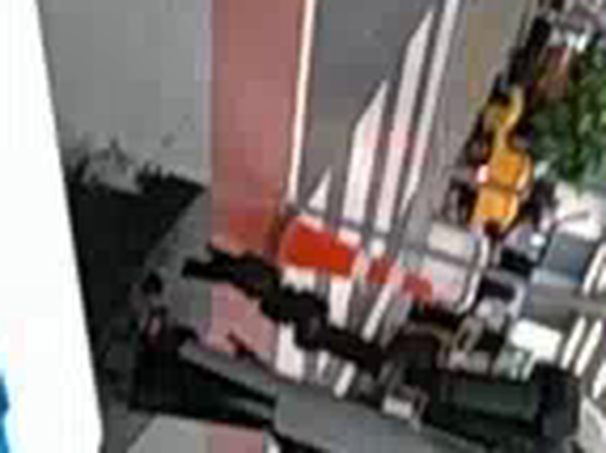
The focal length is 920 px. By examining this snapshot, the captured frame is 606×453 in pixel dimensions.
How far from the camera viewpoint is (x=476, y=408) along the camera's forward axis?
192.0 centimetres

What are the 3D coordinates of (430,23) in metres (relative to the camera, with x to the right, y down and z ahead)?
(0.835, -1.333, 6.250)

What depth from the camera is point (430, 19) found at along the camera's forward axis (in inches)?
244.82

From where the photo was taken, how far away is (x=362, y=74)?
193.56 inches

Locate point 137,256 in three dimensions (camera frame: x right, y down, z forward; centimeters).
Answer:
(-36.3, 6.8, 200.9)

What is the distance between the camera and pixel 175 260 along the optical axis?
6.994ft

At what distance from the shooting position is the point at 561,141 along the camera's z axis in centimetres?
1140.2

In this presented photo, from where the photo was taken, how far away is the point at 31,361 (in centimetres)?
72.0

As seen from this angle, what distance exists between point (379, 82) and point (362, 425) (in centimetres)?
356.8

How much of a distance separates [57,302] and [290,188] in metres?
3.522

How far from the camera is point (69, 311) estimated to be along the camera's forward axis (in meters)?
0.757

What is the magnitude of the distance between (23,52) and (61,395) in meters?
0.329

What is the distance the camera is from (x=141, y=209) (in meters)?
2.120

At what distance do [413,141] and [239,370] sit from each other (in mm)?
5000

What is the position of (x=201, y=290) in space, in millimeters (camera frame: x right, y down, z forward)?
(-259, 165, 2322)

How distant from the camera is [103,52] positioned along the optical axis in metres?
2.290
